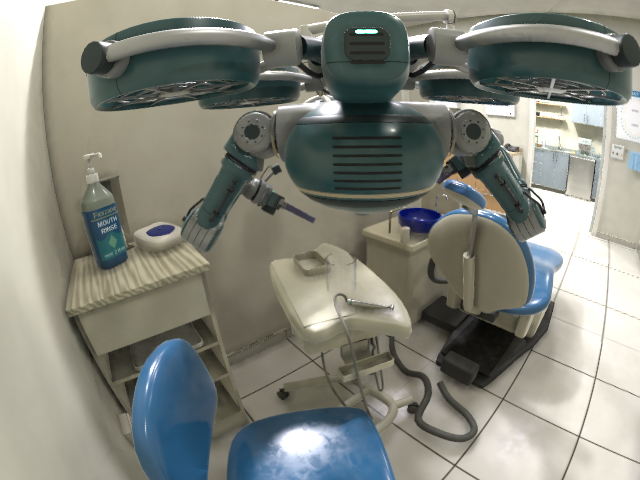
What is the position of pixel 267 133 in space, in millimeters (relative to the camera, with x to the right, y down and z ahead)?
(-94, -190, 519)

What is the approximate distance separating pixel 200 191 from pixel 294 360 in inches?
38.83

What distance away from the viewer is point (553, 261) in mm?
1469

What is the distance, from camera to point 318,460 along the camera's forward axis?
0.572m

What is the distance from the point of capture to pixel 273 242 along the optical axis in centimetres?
149.4

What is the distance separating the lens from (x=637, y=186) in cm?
218.7

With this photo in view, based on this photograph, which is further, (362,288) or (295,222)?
(295,222)

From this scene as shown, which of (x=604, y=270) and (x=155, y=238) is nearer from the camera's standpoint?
(x=155, y=238)

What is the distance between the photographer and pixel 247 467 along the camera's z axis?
55.2 centimetres

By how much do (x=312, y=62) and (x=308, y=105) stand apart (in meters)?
0.122

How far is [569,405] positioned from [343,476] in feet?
4.199

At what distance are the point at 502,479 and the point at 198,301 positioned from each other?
1301mm

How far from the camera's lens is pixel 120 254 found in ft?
2.777

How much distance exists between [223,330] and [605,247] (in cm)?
401.7

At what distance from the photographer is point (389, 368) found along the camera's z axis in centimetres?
144.9

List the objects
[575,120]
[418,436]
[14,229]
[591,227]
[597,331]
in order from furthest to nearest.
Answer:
1. [575,120]
2. [591,227]
3. [597,331]
4. [418,436]
5. [14,229]

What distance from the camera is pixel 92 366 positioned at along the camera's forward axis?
0.675m

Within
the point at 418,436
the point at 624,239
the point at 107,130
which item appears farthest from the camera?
the point at 624,239

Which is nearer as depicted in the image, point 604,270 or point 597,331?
point 597,331

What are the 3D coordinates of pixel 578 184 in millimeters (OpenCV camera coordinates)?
(5076, -1090, 4424)

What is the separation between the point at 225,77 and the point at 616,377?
6.986 ft

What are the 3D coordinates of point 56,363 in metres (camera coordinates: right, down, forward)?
(-0.526, 0.246, 0.413)

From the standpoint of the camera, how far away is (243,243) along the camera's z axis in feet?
4.551
